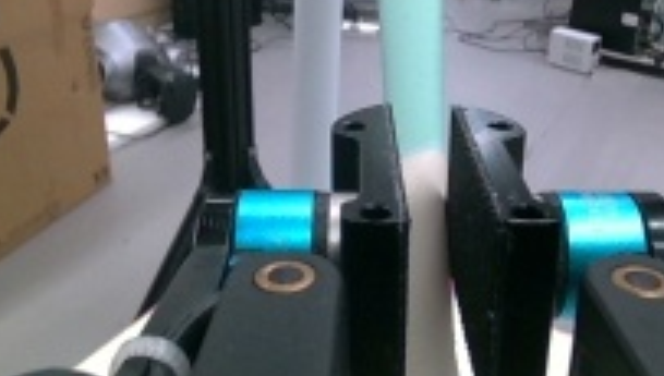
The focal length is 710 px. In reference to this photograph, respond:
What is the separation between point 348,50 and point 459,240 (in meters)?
3.21

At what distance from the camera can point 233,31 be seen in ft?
4.39

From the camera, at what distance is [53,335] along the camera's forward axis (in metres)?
1.53

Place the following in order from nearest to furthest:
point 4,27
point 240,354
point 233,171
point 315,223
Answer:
1. point 240,354
2. point 315,223
3. point 233,171
4. point 4,27

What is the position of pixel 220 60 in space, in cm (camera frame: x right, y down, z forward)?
(-21.4, -24.8, 136.6)

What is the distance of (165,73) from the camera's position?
2.40 meters

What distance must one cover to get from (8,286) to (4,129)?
36.5 cm

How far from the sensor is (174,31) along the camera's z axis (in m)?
3.28

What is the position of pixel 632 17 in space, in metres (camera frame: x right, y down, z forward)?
(1.282, -0.725, 2.933)

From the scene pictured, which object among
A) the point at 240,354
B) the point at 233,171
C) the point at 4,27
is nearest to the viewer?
the point at 240,354

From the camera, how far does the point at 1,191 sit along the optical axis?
5.654 ft

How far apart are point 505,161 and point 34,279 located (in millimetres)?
1778

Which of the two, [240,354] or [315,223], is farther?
[315,223]

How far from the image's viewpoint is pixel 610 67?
3081 millimetres

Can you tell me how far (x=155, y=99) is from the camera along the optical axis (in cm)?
245.0

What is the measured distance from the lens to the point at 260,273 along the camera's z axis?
7.2cm

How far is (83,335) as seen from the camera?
60.28 inches

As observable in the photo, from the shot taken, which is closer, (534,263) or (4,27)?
(534,263)

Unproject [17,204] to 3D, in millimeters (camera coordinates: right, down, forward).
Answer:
(-776, 37, 1787)

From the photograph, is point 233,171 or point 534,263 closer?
point 534,263

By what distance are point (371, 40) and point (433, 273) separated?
10.980 feet

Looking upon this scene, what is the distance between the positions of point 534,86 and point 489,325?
2923mm
